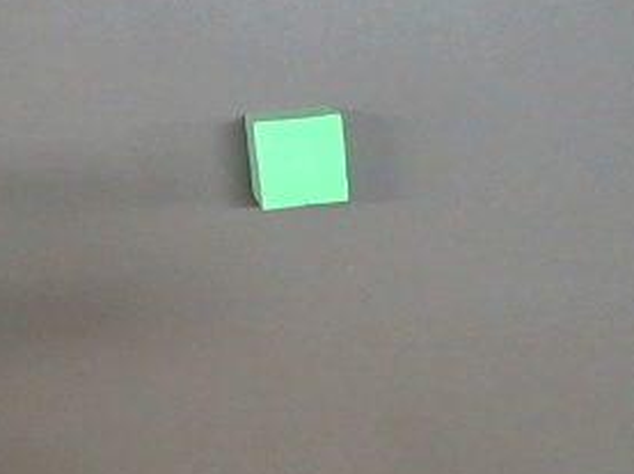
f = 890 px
depth check: pixel (x=584, y=381) beyond pixel (x=202, y=44)?
Answer: Yes
Tell me the distance between pixel (x=353, y=69) and pixel (x=202, y=44). (in inches)
Answer: 4.3 in
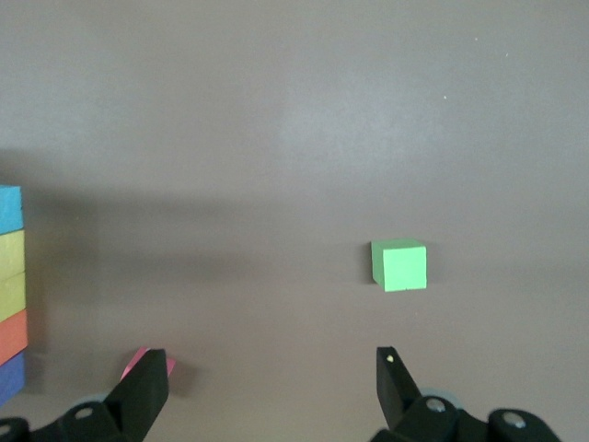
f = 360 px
Tell me the distance between pixel (x=154, y=294) and pixel (x=358, y=63). (in inches)
Answer: 17.7 in
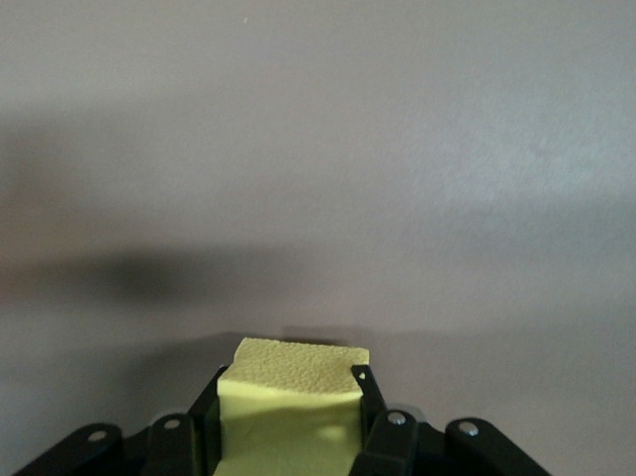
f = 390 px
Tell me the distance between pixel (x=460, y=108) and pixel (x=258, y=71). (in inches)
Answer: 4.3 in
